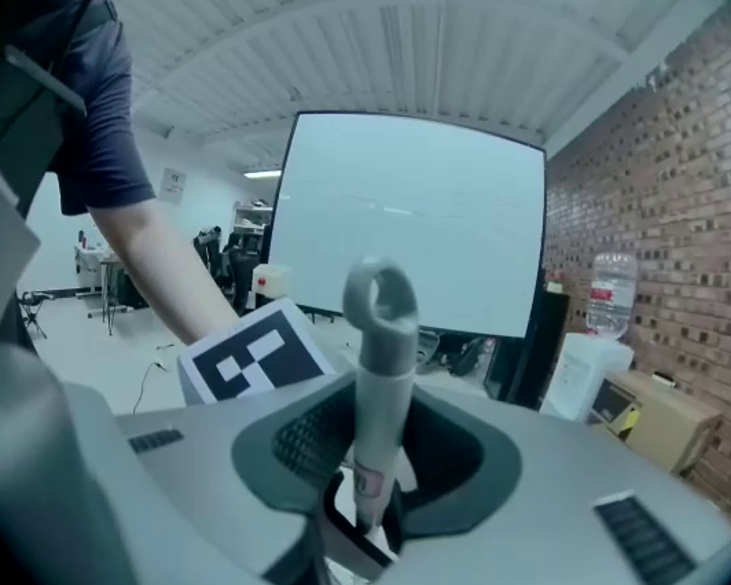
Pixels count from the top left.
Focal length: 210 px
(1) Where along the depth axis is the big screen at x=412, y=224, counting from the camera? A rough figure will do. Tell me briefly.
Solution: The big screen at x=412, y=224 has a depth from the camera of 782 millimetres.
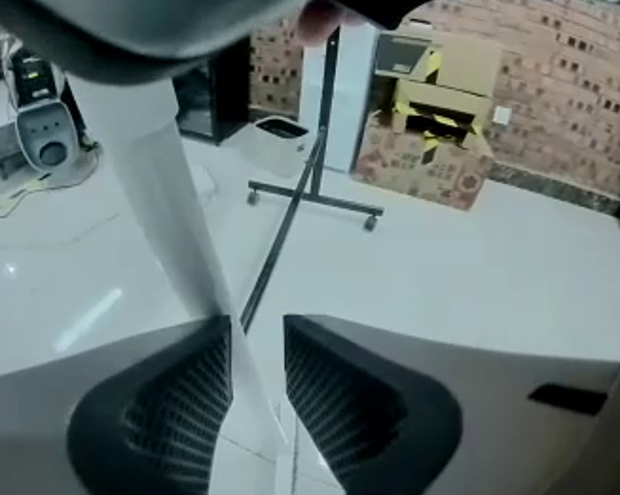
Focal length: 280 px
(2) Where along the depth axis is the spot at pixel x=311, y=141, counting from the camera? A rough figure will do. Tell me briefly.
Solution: The spot at pixel x=311, y=141 has a depth from the camera of 1411 millimetres.
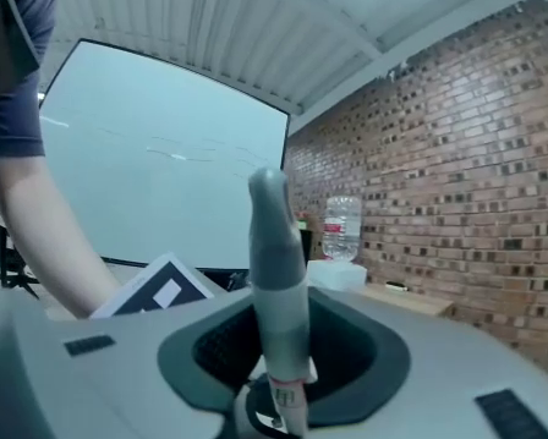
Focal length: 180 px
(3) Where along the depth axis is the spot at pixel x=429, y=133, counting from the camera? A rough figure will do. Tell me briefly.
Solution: The spot at pixel x=429, y=133 has a depth from the camera of 868 millimetres.
